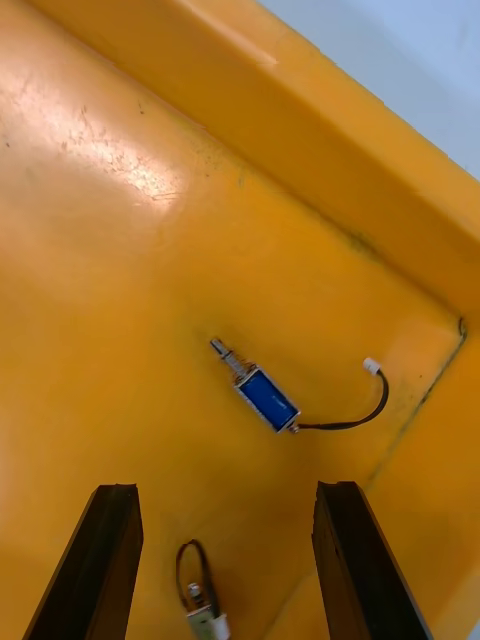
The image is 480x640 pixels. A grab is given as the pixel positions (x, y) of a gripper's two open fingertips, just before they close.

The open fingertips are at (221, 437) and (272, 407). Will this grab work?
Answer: No

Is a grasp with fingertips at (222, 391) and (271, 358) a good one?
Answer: Yes

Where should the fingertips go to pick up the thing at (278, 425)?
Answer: [[234, 419], [292, 368]]

